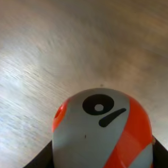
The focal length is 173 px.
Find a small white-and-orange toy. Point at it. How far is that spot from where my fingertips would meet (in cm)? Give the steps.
Where the fingertips would meet: pixel (104, 136), depth ≈ 9.5 cm
Small white-and-orange toy: pixel (102, 131), depth ≈ 6.6 cm
Ahead = object depth - fingertip depth = 6.6 - 9.5 = -2.9 cm
Right of the fingertips ≈ 0.0 cm
Down from the fingertips ≈ -1.2 cm
Total distance = sqrt(ahead^2 + right^2 + down^2) = sqrt((-2.9)^2 + 0.0^2 + (-1.2)^2) = 3.1 cm
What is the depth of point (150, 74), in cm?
12.6
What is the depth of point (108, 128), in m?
0.066
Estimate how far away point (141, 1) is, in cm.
10.9
